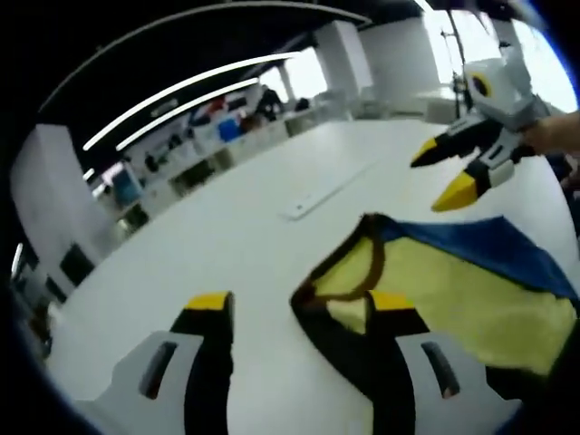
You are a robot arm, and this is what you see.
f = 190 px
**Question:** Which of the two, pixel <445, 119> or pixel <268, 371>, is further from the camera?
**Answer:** pixel <445, 119>

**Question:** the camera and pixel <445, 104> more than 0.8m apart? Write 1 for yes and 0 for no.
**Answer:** 1

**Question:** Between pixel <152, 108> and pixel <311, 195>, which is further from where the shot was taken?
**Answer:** pixel <152, 108>

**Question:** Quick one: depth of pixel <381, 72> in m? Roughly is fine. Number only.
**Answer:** 3.7

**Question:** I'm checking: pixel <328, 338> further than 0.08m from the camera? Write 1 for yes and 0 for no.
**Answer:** 1

